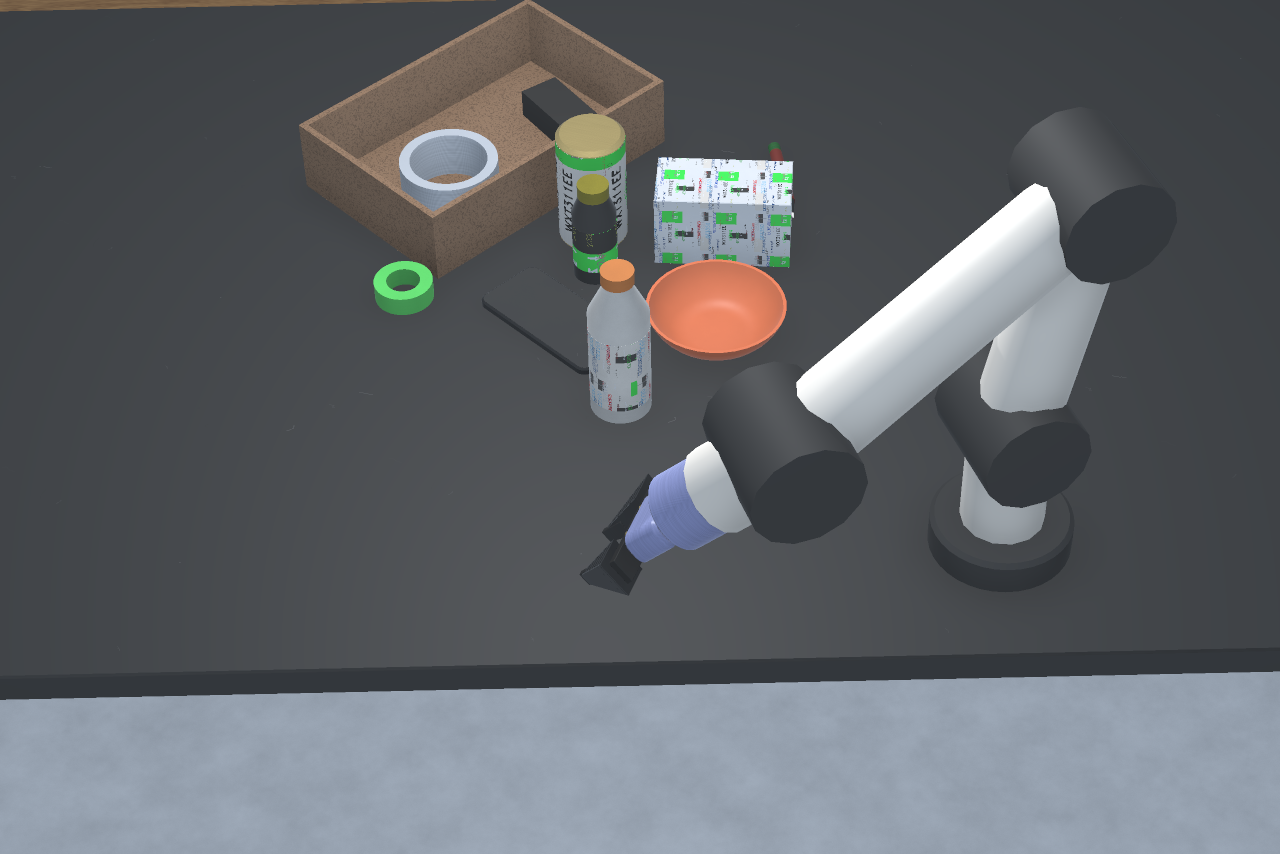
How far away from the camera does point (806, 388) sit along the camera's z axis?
1.930m

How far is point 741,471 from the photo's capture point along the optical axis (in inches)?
75.29

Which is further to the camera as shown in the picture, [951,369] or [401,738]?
[401,738]

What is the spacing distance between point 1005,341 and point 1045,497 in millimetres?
149

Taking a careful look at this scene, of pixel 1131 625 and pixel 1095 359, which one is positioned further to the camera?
pixel 1095 359

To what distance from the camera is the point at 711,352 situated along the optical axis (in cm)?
235.5

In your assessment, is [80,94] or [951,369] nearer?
[951,369]

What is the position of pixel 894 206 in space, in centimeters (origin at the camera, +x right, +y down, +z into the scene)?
(24.9, -21.5, 255.5)

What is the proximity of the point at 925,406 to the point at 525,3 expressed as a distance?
2.132 feet

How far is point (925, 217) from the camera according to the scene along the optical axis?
2542 millimetres

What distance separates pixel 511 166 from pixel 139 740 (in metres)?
0.869

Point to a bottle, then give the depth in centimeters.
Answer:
[619,346], 227.7 centimeters

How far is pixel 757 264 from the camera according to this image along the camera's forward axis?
2492mm

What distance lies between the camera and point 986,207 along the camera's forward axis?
2.551m

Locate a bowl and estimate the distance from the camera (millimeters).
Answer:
(716, 309), 2445 millimeters

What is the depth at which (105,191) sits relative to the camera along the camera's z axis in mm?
2593

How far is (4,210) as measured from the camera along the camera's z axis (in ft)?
8.446

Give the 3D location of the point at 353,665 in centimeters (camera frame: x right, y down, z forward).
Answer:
(-23.5, 19.5, 214.3)

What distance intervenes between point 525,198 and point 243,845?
806mm
